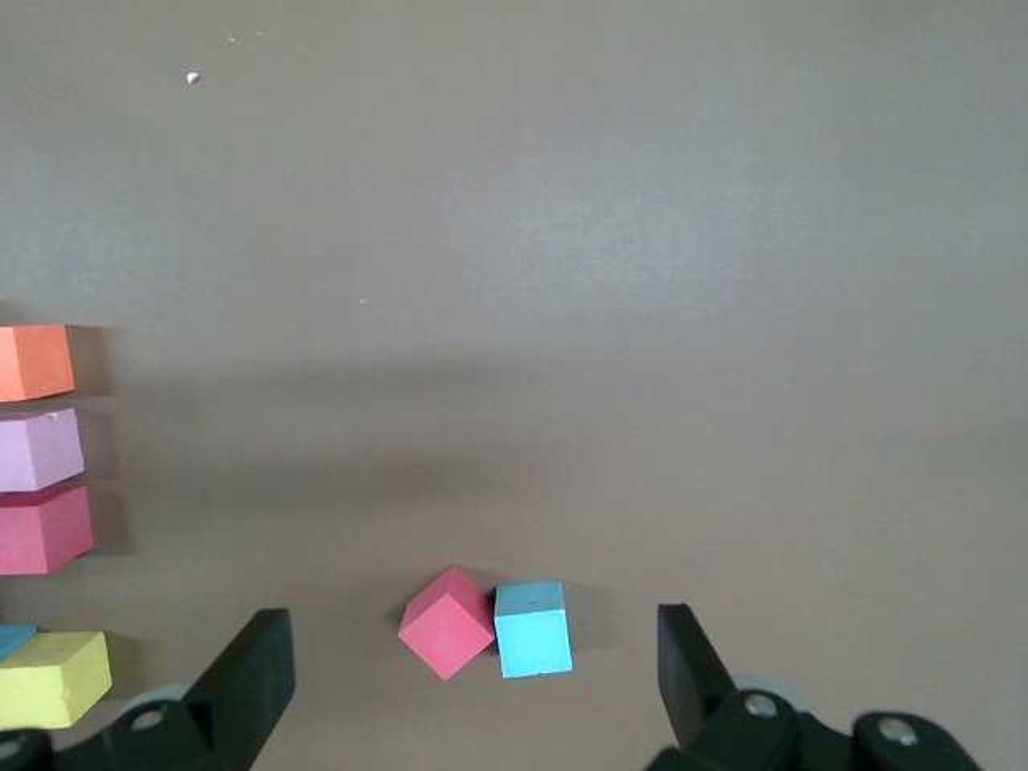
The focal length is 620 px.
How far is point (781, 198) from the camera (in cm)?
53.3
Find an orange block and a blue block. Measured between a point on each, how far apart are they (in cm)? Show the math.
Orange block: pixel (34, 352), depth ≈ 50.7 cm
Blue block: pixel (534, 638), depth ≈ 53.7 cm
Offset across the image ≈ 48.0 cm
Depth offset = 53.7 - 50.7 = 3.0 cm
Straight-line distance = √(offset across the image² + depth offset²) = √(48.0² + 3.0²) = 48.1 cm
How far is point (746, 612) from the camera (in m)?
0.59
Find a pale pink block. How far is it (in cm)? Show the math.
Position in the image: (40, 448)
Edge pixels: (37, 412), (42, 487)
Apparent size = √((42 - 37)² + (487 - 412)²) = 75 px
Actual size ≈ 6.3 cm
Depth = focal length · actual size / apparent size = 620 · 6.3 / 75 = 52.1 cm
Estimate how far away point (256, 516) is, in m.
0.57
